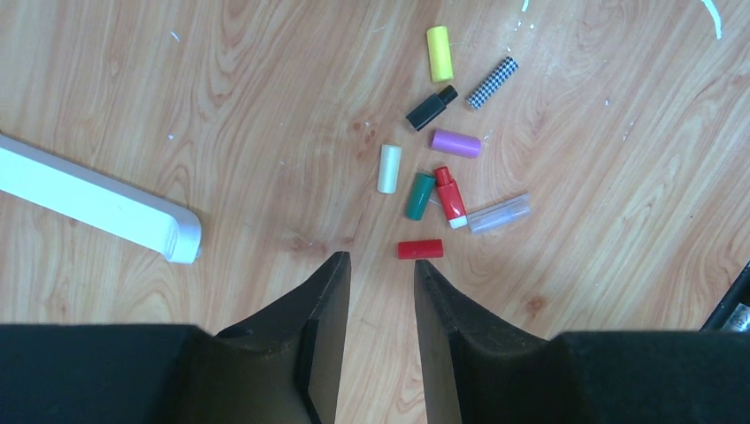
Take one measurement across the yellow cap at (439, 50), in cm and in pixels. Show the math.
True span ≈ 3.2 cm
Edge pixels: (436, 26), (443, 81)
Span in the image = √((443 − 436)² + (81 − 26)²) = 55 px
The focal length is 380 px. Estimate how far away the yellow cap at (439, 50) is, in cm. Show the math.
Depth = focal length × true span / span in the image = 380 × 3.2 / 55 = 22.1 cm
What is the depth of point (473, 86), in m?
0.24
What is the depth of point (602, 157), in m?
0.24
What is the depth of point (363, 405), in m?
0.30
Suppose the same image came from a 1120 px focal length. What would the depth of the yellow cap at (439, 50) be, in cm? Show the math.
Depth = focal length × true span / span in the image = 1120 × 3.2 / 55 = 65.2 cm
